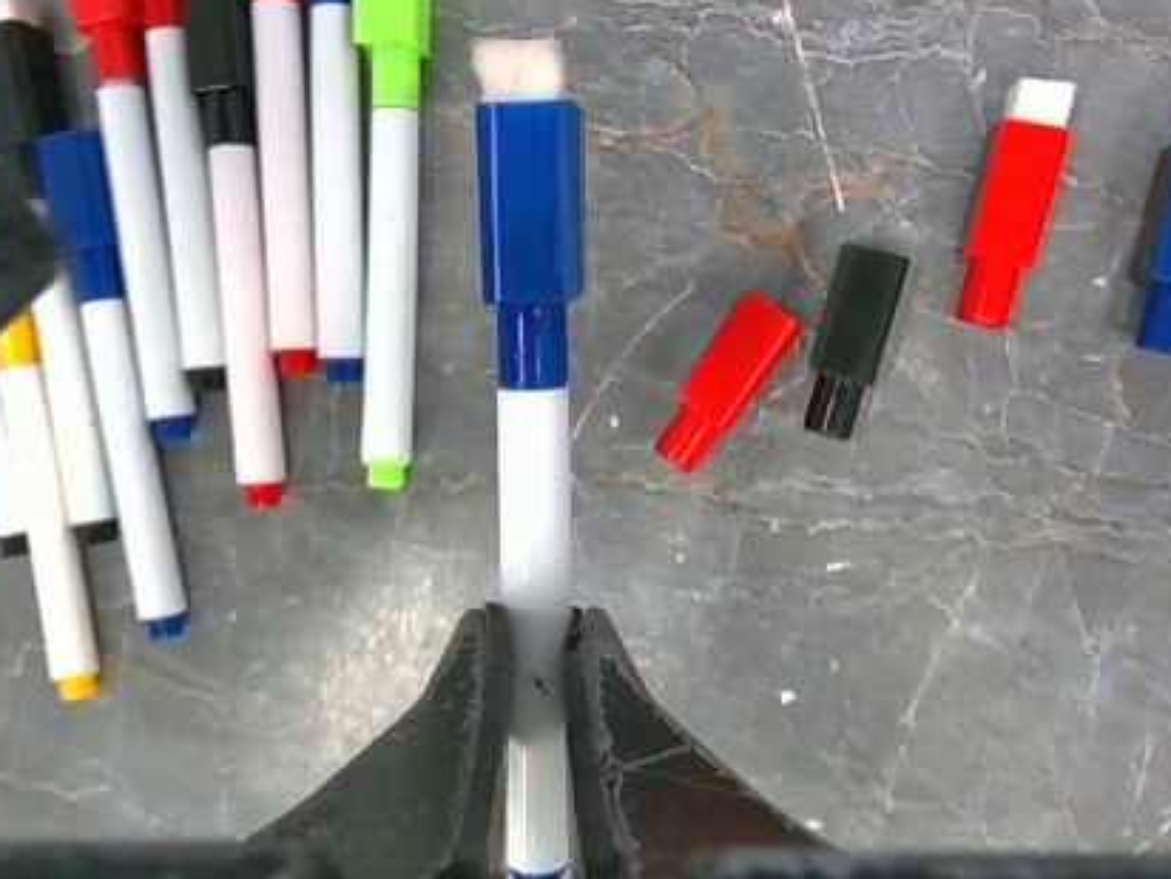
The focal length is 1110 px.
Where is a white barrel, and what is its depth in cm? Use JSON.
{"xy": [120, 98], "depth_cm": 21.9}
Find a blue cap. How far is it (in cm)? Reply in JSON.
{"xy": [532, 140], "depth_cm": 12.4}
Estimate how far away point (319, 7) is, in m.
0.208
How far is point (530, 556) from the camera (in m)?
0.140
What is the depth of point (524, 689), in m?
0.112
